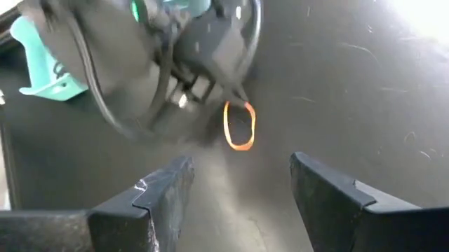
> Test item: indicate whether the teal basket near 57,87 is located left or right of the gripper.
left
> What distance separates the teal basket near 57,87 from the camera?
34.8 cm
